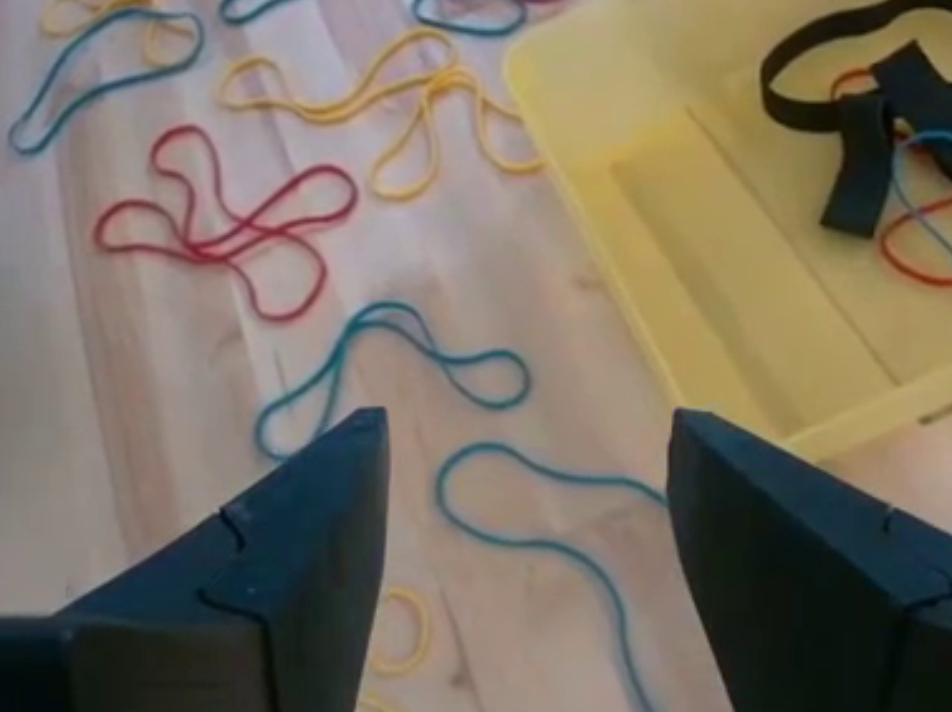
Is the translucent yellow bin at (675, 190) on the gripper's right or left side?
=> right
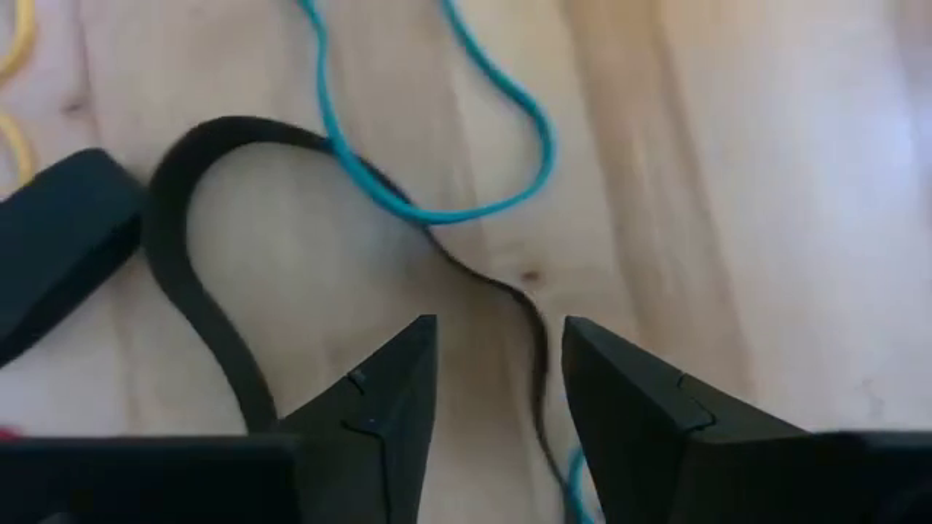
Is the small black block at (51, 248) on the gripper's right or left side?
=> left
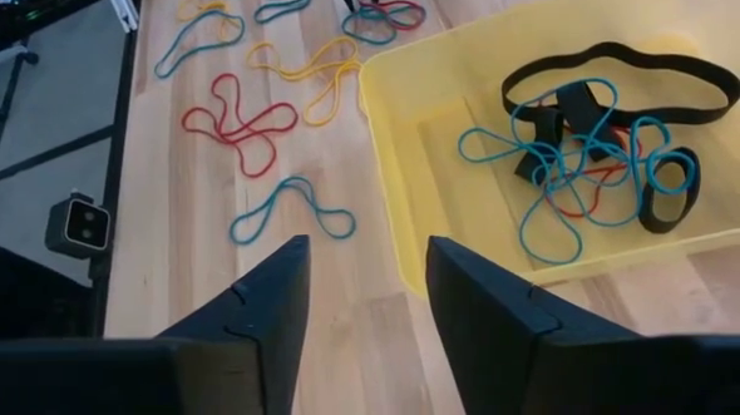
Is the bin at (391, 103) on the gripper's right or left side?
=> right
